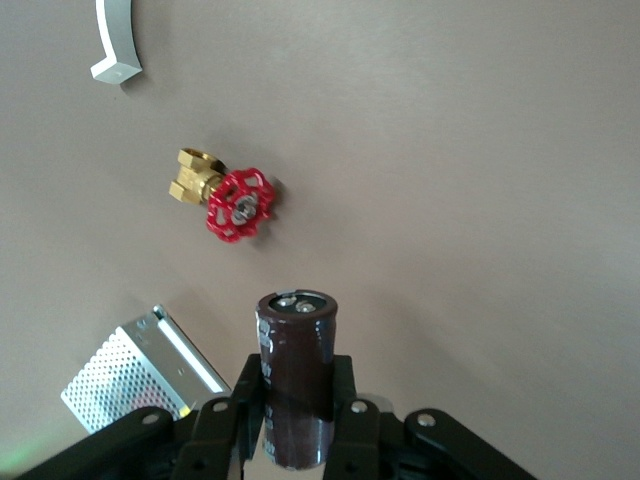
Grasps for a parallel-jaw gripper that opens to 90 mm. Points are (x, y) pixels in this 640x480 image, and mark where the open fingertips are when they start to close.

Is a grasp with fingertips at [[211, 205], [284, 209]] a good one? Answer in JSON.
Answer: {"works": true}

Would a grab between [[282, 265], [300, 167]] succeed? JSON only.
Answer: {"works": false, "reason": "misses"}

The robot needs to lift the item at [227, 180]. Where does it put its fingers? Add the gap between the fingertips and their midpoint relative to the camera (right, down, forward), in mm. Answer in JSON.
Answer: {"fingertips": [[213, 179], [281, 222]], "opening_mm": 57, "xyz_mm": [-51, -30, 259]}

